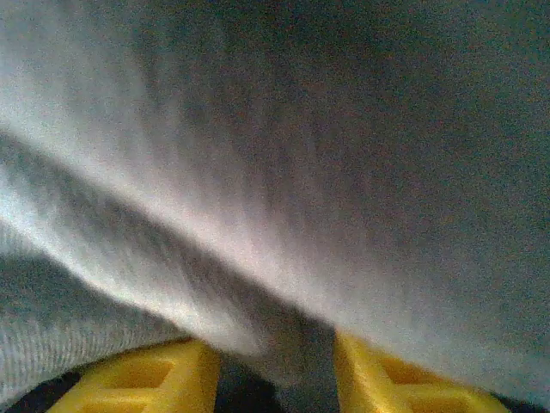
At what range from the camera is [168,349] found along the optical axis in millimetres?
73

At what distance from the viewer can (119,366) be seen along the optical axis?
0.067m

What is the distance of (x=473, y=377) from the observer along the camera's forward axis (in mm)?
62

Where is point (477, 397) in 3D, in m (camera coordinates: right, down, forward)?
(0.034, 0.032, 0.057)

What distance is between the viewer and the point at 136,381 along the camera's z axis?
70 mm

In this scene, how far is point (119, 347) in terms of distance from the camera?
6.4 cm

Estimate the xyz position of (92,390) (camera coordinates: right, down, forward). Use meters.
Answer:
(-0.032, 0.032, 0.059)

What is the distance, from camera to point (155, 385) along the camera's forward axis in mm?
71

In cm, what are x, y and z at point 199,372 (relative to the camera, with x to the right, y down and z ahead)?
(-1.5, 3.3, 6.8)

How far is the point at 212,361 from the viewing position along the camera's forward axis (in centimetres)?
7.8

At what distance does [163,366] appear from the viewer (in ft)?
0.231

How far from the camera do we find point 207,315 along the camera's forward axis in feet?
0.201
